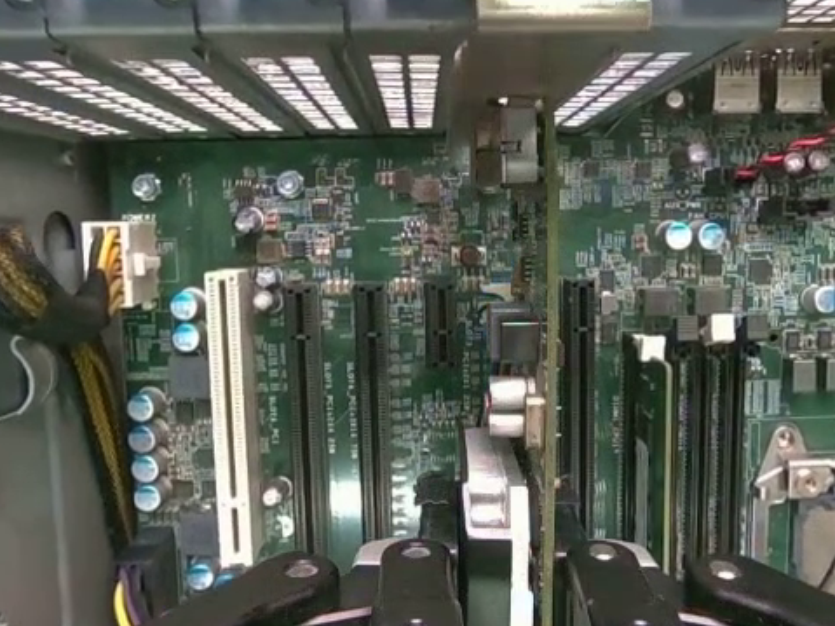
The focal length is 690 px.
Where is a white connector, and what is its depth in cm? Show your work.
Position in the image: (229, 288)
Edge pixels: (213, 418), (257, 416)
Apparent span = √((257 − 213)² + (418 − 416)²) = 44 px
Real span ≈ 1.3 cm
Distance = focal length × real span ÷ apparent span = 690 × 1.3 ÷ 44 = 20.4 cm
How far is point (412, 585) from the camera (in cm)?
9.7
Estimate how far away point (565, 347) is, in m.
0.205
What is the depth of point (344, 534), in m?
0.211
